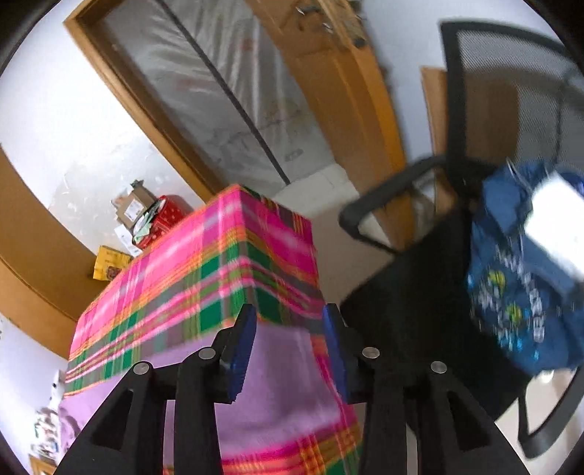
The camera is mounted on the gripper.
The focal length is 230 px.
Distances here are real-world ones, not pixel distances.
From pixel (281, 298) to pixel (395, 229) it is 0.635 metres.
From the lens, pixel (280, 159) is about 1.509 metres away.
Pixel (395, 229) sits 0.765 metres from the camera.
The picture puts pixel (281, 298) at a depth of 0.274 metres.
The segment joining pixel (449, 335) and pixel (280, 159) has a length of 1.438 metres.
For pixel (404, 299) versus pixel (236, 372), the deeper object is pixel (404, 299).
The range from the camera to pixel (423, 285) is 0.404 metres.
